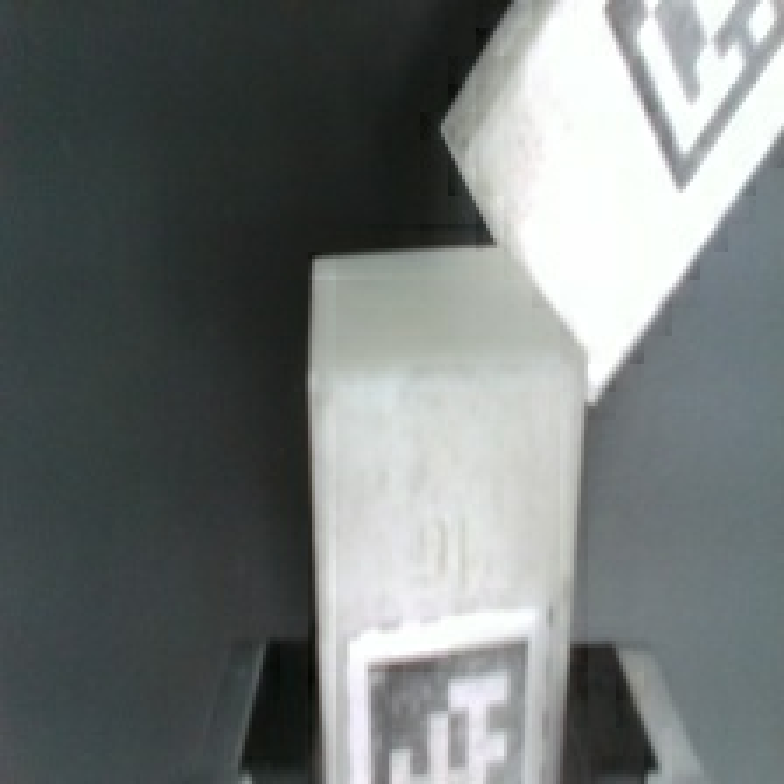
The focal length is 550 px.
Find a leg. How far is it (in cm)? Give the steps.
Position in the image: (449, 491)
Edges: (313, 514), (575, 514)
Apparent span = 575 − 313 = 262 px
True span ≈ 3.2 cm
Depth = focal length × true span / apparent span = 550 × 3.2 / 262 = 6.7 cm
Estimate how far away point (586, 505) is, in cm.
12.7
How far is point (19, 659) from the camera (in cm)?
12.9
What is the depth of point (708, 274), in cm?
11.7
